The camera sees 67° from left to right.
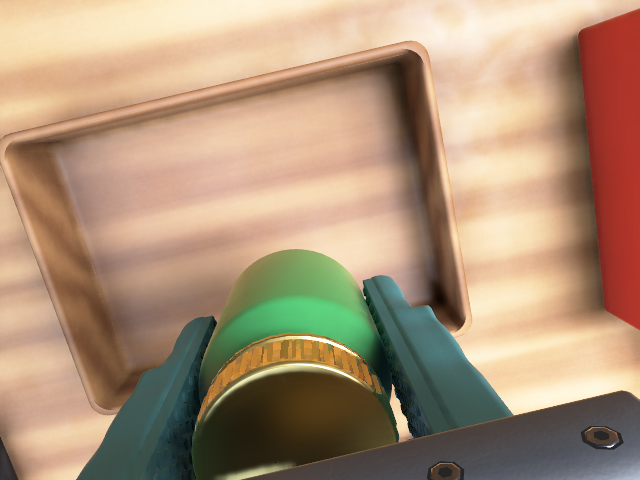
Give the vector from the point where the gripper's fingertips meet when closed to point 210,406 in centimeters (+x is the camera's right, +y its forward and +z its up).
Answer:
(-1.5, -7.6, -0.4)

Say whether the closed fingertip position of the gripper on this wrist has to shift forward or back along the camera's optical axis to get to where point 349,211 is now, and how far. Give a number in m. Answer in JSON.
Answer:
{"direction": "forward", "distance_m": 0.117}

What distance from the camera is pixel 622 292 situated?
298mm

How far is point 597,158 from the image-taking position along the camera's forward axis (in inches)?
11.51

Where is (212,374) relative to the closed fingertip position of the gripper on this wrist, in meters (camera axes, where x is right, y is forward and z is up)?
(-0.020, -0.052, -0.004)

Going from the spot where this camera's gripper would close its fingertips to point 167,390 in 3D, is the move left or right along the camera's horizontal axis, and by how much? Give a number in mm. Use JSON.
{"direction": "left", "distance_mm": 31}

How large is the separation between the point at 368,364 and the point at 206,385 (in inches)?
1.77

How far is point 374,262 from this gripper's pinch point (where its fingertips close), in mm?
134

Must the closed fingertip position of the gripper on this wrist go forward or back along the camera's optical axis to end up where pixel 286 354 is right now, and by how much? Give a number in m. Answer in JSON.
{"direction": "back", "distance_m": 0.074}

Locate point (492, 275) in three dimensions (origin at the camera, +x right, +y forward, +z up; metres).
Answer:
(0.113, 0.318, -0.023)

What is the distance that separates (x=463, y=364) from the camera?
0.353ft

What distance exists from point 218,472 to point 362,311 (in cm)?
5.9

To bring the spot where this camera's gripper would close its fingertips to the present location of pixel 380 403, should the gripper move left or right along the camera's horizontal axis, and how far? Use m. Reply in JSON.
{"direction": "right", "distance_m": 0.023}

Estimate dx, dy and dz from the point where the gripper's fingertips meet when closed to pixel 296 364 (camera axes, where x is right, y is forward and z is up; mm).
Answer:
(4, -77, 5)

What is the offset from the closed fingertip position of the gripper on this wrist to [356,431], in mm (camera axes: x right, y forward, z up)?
(17, -73, -11)

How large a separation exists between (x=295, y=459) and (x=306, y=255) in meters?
0.08

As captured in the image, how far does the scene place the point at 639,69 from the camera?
0.789 ft

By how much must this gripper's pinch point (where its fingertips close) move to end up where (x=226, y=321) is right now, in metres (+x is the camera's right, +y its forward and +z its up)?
(-0.017, -0.046, 0.010)

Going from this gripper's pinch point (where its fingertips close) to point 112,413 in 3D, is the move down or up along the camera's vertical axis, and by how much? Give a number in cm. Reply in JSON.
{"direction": "down", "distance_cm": 6.5}

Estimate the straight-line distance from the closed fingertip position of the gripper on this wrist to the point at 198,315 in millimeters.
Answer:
146
